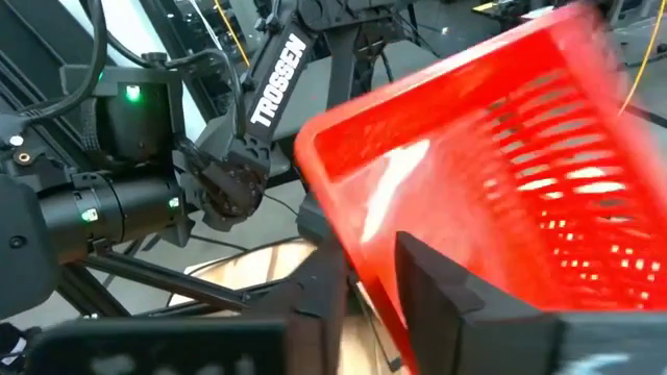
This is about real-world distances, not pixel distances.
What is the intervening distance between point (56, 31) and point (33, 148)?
279.6cm

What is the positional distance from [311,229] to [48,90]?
2.513 metres

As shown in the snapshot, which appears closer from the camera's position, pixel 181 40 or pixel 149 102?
pixel 149 102

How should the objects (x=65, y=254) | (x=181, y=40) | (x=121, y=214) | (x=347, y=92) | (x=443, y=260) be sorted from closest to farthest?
(x=443, y=260)
(x=65, y=254)
(x=121, y=214)
(x=347, y=92)
(x=181, y=40)

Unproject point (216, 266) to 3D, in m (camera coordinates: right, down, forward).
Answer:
(-0.230, 0.142, 0.627)

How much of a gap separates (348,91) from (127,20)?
2952 millimetres

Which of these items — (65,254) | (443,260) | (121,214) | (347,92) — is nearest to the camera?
(443,260)

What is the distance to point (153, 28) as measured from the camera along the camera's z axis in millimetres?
2755

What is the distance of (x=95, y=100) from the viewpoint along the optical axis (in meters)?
0.224

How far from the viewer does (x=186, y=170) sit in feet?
0.898

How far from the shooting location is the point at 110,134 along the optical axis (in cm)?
23.3

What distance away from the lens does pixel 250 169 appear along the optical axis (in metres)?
0.299

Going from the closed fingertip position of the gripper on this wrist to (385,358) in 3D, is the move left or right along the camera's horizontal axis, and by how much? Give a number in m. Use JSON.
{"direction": "right", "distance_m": 0.041}

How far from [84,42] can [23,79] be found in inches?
22.06

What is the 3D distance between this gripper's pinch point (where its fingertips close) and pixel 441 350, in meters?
0.044

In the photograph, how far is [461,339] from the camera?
0.061m

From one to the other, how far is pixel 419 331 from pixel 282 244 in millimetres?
556

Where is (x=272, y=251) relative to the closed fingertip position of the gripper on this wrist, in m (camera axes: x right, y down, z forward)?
(-0.133, 0.094, 0.503)

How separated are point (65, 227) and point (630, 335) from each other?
26.4cm

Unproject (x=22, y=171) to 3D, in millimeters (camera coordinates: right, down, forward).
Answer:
(-181, -10, 191)

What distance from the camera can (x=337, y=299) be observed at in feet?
0.255

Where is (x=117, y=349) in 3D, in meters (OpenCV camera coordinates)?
(-0.024, 0.017, 0.036)

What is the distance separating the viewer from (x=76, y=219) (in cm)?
21.2

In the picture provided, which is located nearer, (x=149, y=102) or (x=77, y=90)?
(x=77, y=90)

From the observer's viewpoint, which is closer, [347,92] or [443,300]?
[443,300]

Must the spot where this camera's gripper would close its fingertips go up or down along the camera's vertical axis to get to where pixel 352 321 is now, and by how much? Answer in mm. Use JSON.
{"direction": "down", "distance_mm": 156}

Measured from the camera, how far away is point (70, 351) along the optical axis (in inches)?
1.40
